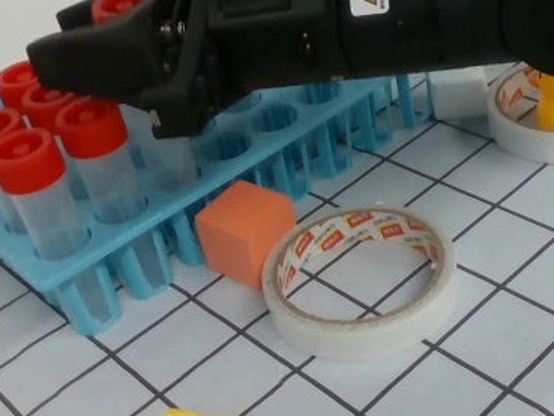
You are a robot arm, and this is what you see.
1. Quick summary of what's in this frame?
A black gripper is over a white surface with a dark grid, near a blue rack of red-capped tubes, an orange cube and rolls of tape.
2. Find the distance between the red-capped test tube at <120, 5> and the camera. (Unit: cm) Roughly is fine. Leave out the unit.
39
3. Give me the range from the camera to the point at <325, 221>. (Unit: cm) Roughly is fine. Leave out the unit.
47
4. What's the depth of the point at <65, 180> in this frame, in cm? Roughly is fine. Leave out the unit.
41
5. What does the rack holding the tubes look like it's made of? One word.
Plastic
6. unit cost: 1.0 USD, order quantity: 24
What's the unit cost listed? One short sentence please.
The unit cost is 1.0 USD.
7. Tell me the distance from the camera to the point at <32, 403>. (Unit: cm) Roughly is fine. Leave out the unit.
42
